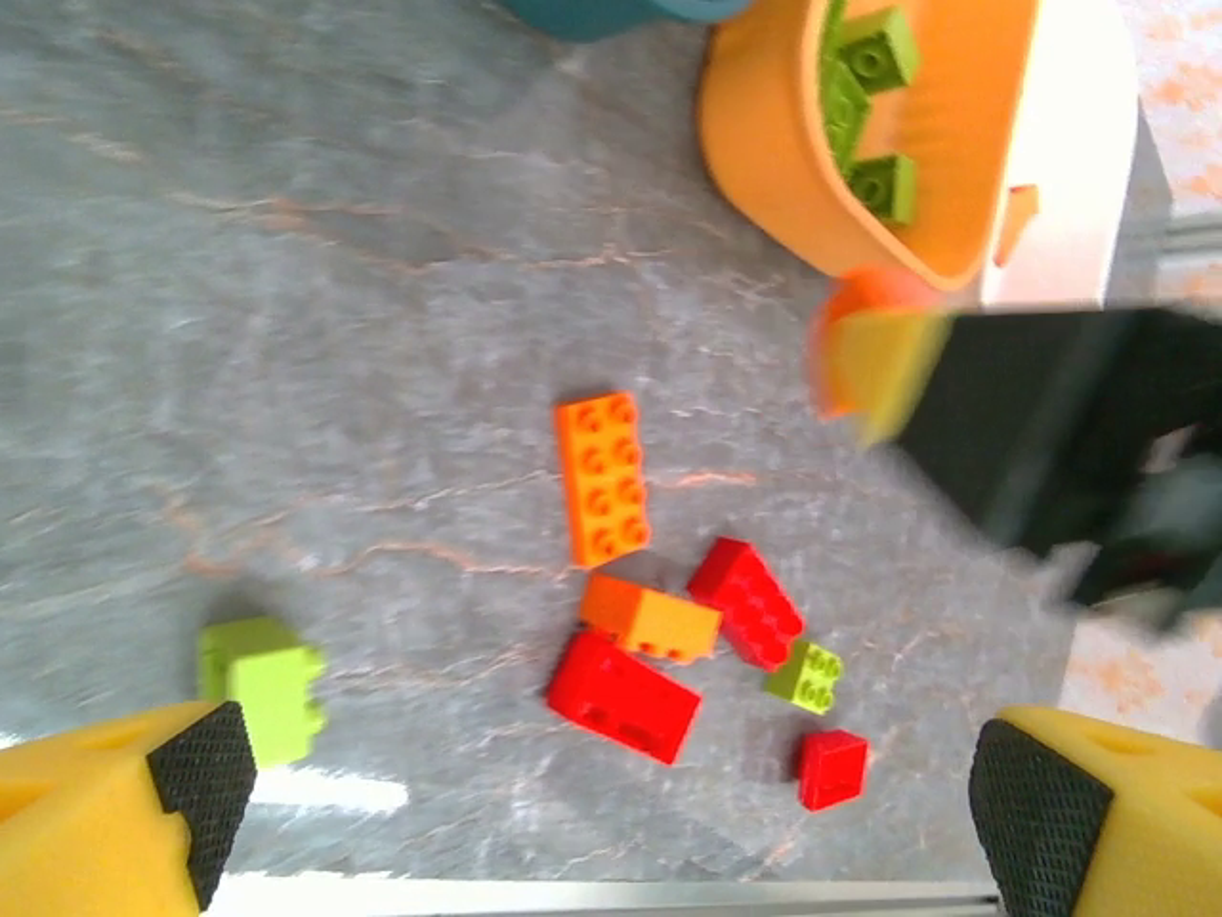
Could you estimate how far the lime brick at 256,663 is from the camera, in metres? 0.189
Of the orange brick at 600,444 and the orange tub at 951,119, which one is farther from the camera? orange tub
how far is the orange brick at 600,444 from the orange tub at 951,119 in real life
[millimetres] 264
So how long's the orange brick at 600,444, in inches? 2.4
